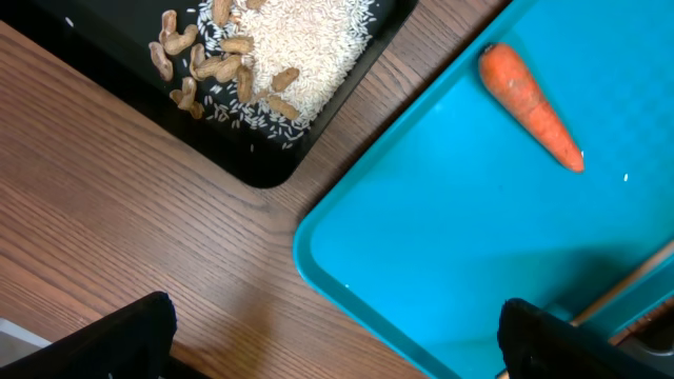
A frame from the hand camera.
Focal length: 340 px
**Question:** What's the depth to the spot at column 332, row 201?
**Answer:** Roughly 293 millimetres from the viewpoint.

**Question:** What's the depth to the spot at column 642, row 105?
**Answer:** Roughly 270 millimetres from the viewpoint.

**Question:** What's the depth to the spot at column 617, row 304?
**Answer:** Roughly 330 millimetres from the viewpoint.

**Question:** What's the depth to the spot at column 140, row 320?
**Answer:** Roughly 80 millimetres from the viewpoint.

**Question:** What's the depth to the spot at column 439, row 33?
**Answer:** Roughly 257 millimetres from the viewpoint.

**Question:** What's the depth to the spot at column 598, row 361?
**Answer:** Roughly 62 millimetres from the viewpoint.

